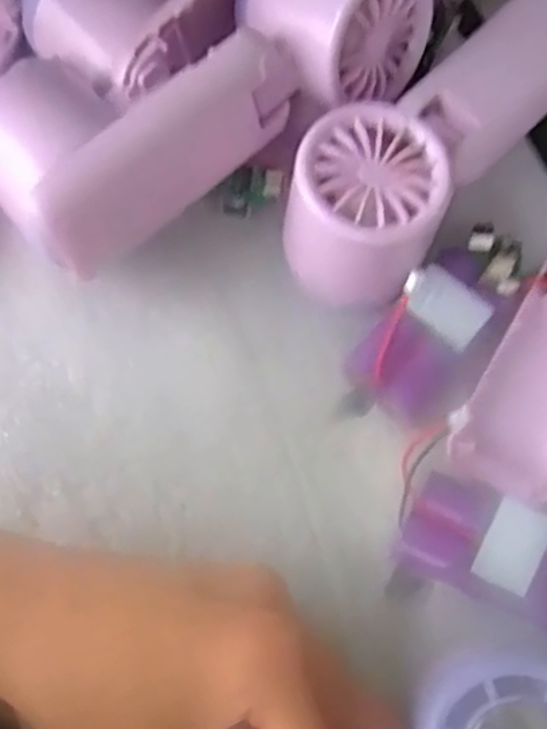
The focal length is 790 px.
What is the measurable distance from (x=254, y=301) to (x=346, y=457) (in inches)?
2.82

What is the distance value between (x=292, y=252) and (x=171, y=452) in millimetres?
88

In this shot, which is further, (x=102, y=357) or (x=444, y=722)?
(x=102, y=357)

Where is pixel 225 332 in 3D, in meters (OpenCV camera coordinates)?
(-0.019, -0.012, 0.315)

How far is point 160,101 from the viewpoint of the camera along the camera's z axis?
11.05 inches

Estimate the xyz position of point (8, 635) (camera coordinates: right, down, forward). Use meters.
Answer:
(-0.076, 0.077, 0.218)

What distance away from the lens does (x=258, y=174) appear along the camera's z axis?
31.9cm

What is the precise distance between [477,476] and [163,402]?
122 millimetres

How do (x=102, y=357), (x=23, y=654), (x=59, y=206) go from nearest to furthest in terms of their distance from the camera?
(x=23, y=654) → (x=59, y=206) → (x=102, y=357)

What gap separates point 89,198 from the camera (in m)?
0.285

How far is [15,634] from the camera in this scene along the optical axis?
0.218m

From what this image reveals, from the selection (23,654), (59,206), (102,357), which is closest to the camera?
(23,654)

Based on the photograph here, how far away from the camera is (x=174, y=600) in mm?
223

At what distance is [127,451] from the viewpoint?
30.0 centimetres

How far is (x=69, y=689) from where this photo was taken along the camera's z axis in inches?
8.44

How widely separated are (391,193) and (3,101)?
0.146 m

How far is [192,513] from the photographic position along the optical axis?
294mm

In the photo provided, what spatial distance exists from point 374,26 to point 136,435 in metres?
0.171

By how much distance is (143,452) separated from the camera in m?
0.300

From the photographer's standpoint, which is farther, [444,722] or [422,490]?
[422,490]

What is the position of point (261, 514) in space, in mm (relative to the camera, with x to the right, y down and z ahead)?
(-5, 57, 297)

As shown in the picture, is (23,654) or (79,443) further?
(79,443)

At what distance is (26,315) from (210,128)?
10.4cm
